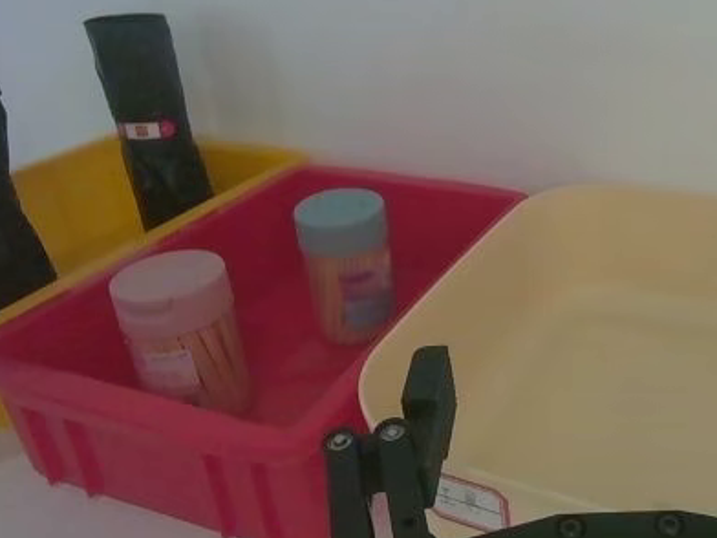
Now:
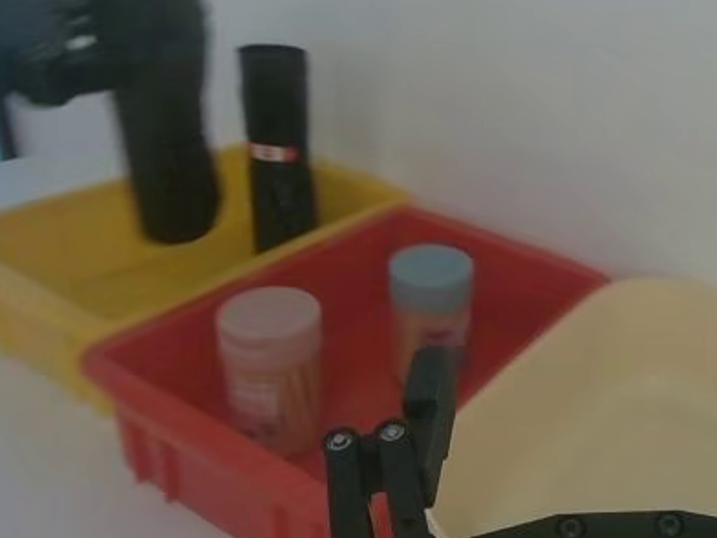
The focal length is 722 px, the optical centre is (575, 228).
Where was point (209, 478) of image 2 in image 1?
[131, 451]
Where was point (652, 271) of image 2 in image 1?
[567, 182]
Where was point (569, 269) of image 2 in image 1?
[485, 194]
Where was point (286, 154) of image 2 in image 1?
[162, 130]
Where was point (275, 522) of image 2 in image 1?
[211, 476]
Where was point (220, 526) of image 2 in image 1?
[154, 503]
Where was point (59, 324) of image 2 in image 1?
out of view
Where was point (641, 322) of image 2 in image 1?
[565, 233]
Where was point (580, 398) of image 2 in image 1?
[516, 316]
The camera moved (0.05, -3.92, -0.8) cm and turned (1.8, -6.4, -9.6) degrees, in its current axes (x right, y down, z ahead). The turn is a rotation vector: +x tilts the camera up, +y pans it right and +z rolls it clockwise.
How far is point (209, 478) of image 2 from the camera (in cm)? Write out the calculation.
In image 1: (131, 451)
Lens distortion: small
Without the rotation = (131, 451) rotated by (-1.8, 6.4, 9.6) degrees = (202, 395)
Shift in y = 395 − 478 = -83 px
Pixels from centre = 395 − 228 = 167 px
Depth = (focal length × move down − pixels from centre × move ahead) / shift = (722 × (-3.92) − 167 × (-0.8)) / (-83) = (-2830.24 − (-133.6)) / (-83) = -2696.64 / (-83) = 32.5 cm
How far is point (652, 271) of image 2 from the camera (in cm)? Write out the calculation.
In image 1: (567, 182)
Lens distortion: small
Without the rotation = (567, 182) rotated by (-1.8, 6.4, 9.6) degrees = (653, 211)
Shift in y = 211 − 271 = -60 px
Pixels from centre = 211 − 228 = -17 px
Depth = (focal length × move down − pixels from centre × move ahead) / shift = (722 × (-3.92) − (-17) × (-0.8)) / (-60) = (-2830.24 − 13.6) / (-60) = -2843.84 / (-60) = 47.4 cm
